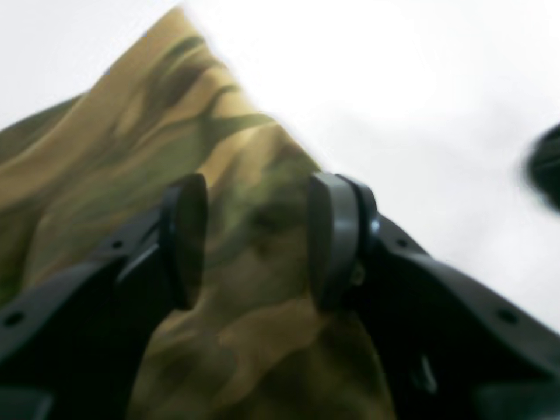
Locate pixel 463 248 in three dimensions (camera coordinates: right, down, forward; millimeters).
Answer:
(85, 18, 150)

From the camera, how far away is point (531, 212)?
0.506ft

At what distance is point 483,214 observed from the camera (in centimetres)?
15.6

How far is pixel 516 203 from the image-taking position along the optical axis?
0.514 ft

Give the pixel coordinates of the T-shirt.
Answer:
(77, 174)

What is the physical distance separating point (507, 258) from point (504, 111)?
3.38 inches

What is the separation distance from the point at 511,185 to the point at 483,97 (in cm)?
5.7

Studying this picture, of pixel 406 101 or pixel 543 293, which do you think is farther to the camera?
pixel 406 101

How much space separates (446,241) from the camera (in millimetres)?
152

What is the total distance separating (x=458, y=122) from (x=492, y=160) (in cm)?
2.8

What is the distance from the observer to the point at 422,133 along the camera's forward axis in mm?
179

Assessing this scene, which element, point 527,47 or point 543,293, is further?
point 527,47

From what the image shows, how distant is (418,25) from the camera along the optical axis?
0.706 ft

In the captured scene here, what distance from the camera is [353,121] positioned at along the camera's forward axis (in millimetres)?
187

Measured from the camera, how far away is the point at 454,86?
191 mm

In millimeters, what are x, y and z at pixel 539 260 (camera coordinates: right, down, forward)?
(115, 22, 144)

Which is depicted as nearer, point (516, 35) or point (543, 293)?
point (543, 293)
